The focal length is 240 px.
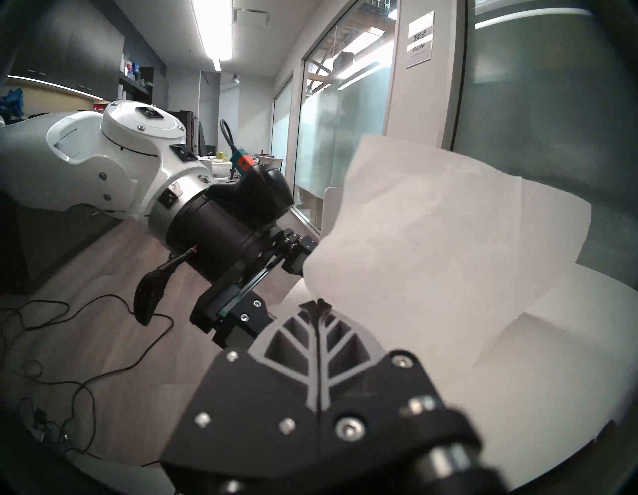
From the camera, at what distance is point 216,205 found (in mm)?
187

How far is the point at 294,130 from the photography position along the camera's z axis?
413.1 centimetres

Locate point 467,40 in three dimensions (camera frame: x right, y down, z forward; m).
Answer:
(0.714, -0.946, 0.924)

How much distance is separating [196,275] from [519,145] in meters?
2.094

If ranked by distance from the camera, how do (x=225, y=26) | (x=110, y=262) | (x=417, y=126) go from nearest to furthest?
(x=417, y=126) < (x=110, y=262) < (x=225, y=26)

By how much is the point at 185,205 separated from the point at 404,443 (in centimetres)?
19.2

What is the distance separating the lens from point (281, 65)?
502.8 cm

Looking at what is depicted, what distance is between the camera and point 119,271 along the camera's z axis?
1708 mm

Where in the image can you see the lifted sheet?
[431,224]

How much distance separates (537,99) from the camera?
685 mm

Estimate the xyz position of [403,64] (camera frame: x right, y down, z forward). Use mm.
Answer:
(522, -1053, 1304)

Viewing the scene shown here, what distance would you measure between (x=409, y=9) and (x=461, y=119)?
84.0cm

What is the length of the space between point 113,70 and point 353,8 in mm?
2982

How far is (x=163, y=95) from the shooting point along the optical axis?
15.150ft

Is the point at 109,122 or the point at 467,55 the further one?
the point at 467,55

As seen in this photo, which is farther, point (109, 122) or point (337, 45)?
point (337, 45)

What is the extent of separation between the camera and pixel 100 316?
120.1 centimetres

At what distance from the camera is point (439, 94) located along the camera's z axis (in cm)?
107.1

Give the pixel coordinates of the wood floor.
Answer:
(68, 327)
